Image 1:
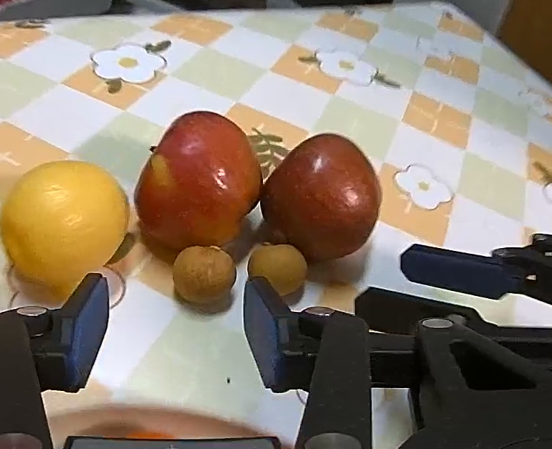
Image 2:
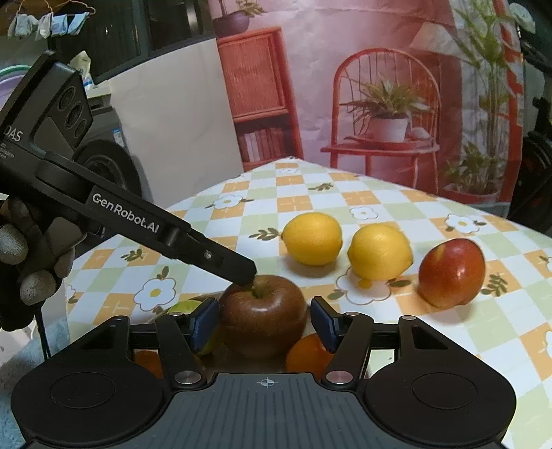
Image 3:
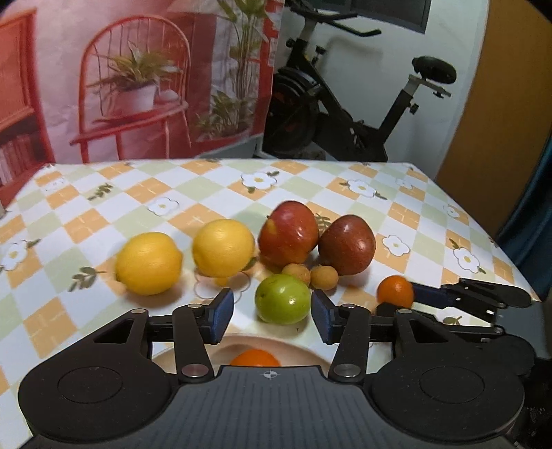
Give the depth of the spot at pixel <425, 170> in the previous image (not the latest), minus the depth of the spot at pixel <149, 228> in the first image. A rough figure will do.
21 inches.
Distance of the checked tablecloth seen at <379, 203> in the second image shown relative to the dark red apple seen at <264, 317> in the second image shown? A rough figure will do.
13 inches.
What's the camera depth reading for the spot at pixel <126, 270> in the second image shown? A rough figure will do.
13 inches.
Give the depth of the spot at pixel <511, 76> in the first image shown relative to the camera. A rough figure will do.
20 inches.
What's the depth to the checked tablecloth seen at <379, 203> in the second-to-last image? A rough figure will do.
15 inches.
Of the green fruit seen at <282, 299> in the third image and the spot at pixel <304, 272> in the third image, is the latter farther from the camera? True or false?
True.
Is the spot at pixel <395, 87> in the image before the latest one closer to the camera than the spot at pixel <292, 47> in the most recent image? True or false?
True.
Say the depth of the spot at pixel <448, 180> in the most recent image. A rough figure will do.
28 inches.
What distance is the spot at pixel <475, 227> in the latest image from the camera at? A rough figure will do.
15 inches.
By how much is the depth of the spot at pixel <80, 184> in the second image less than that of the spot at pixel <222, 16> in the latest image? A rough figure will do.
24 inches.
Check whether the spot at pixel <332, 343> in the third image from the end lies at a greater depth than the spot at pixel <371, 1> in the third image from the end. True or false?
False.
